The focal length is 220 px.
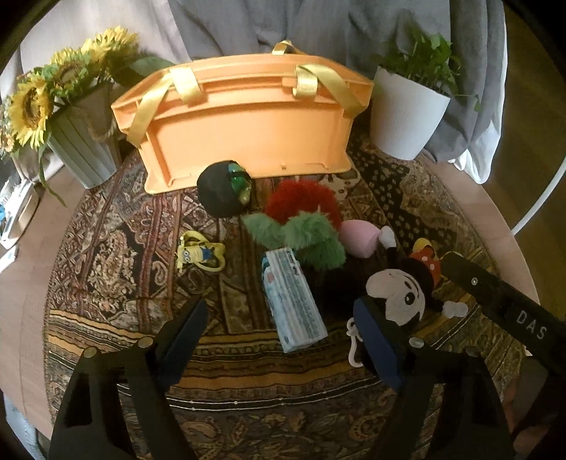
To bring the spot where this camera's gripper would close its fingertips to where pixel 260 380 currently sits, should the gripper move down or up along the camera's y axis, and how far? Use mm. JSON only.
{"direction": "down", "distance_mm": 81}

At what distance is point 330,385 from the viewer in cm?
15.1

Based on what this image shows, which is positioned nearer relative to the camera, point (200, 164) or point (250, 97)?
point (250, 97)

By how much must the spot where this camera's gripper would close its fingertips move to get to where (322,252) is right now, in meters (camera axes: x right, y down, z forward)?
(0.034, -0.025, 0.041)

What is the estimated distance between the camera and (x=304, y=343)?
127mm

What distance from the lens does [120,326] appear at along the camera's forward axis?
164mm

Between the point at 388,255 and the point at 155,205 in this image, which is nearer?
the point at 388,255

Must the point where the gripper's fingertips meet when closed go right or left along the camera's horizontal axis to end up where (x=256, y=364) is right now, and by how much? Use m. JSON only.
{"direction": "left", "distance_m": 0.019}

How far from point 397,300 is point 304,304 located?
2.84 inches

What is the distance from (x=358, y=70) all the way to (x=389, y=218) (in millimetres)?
394

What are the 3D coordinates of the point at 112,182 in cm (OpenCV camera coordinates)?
(-29.1, -10.1, 28.3)

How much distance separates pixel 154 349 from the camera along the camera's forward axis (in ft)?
0.215

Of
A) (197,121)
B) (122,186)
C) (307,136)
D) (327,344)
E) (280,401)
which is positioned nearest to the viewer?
(280,401)

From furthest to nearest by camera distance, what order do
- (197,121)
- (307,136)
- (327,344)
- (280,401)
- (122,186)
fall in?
(122,186), (307,136), (197,121), (327,344), (280,401)

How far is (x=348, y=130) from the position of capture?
25.0cm

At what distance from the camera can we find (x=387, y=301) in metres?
0.142

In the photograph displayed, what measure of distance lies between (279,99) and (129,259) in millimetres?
240

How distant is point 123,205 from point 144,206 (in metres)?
0.046

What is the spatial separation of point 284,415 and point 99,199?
38.8cm

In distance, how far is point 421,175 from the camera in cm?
32.0

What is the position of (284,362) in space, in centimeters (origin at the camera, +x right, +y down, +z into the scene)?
(0.3, 10.2, 16.2)

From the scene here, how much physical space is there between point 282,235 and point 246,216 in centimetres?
4.3

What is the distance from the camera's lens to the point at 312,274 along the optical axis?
0.597 ft

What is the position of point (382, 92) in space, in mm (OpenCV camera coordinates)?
(166, -242, 266)

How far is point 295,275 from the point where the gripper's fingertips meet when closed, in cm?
2.6

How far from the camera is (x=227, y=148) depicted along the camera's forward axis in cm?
24.0

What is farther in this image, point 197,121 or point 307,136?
point 307,136
